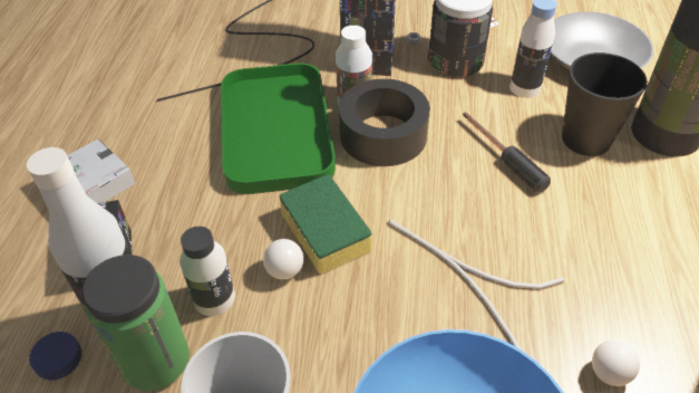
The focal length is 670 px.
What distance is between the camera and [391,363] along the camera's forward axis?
61.5 centimetres

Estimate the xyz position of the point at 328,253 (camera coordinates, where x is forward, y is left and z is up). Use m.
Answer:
(0.707, 0.023, -0.061)

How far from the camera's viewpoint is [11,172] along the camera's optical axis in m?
0.837

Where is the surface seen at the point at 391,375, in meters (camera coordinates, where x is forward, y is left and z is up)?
(0.617, -0.039, -0.165)

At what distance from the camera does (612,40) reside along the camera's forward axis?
98.8 centimetres

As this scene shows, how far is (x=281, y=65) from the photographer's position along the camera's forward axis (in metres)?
0.938

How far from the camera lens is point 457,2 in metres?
0.873

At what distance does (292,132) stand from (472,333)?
381mm

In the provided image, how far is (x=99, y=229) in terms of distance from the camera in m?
0.574

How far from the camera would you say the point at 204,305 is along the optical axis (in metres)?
0.682

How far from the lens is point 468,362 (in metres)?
0.630

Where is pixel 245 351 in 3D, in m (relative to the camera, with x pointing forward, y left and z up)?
(0.572, 0.088, -0.132)

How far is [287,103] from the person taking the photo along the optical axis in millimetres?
913
